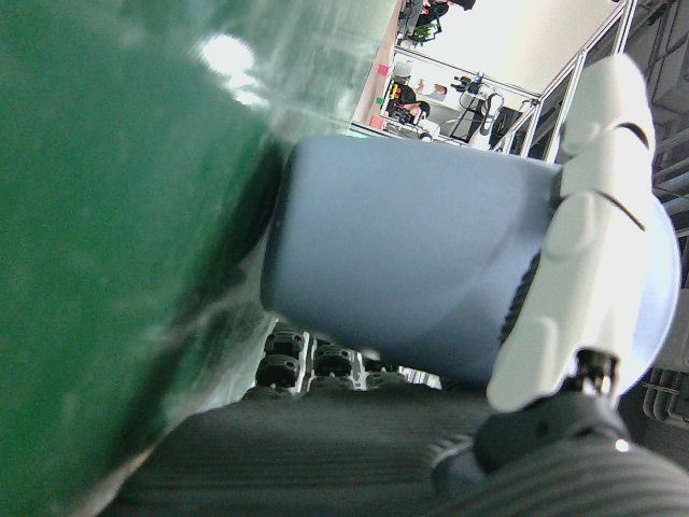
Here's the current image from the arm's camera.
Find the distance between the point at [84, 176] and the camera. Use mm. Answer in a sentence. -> From where the picture was taken, the point at [84, 176] is about 59 mm away.
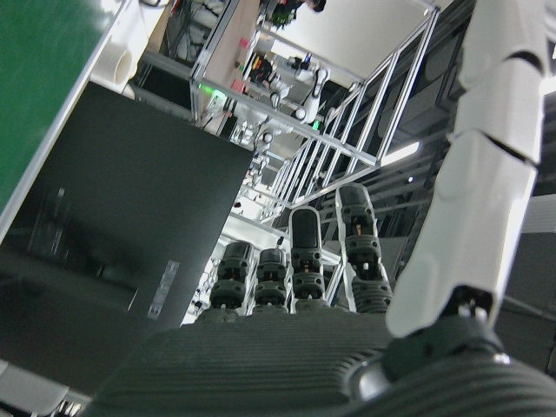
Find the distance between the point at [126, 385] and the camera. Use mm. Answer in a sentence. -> From where the picture was taken, the point at [126, 385] is about 78 mm away.
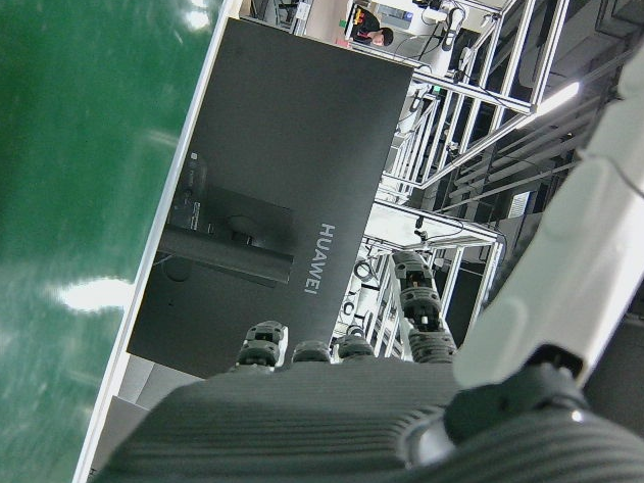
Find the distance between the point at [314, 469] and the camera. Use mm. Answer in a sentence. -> From where the picture was taken, the point at [314, 469] is about 72 mm away.
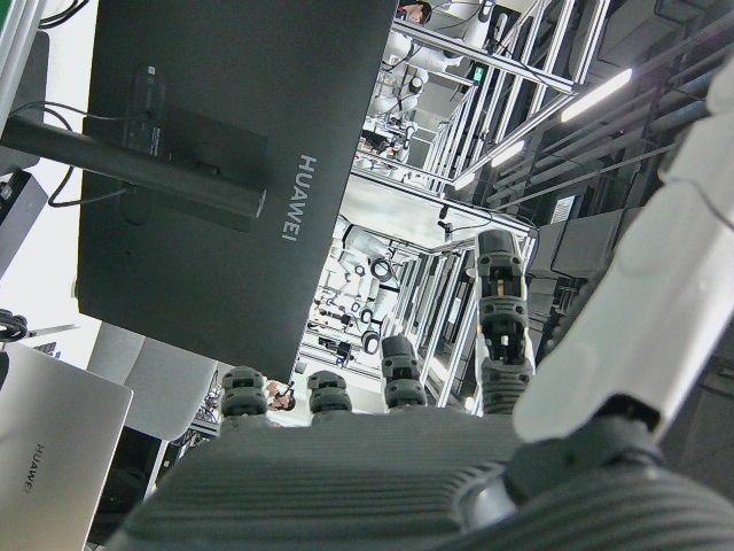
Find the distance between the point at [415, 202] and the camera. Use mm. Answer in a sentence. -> From where the picture was taken, the point at [415, 202] is about 2181 mm away.
